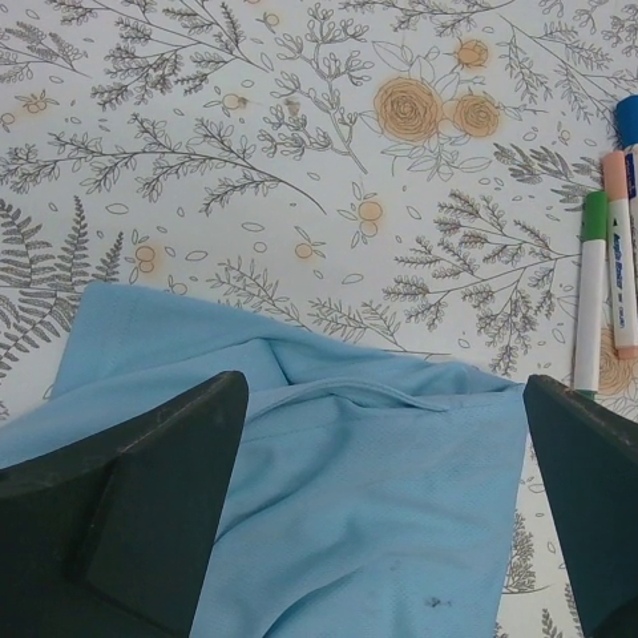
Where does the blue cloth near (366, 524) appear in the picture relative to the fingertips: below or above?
Below.
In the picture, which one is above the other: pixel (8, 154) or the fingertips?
Pixel (8, 154).
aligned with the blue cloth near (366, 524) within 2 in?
No.
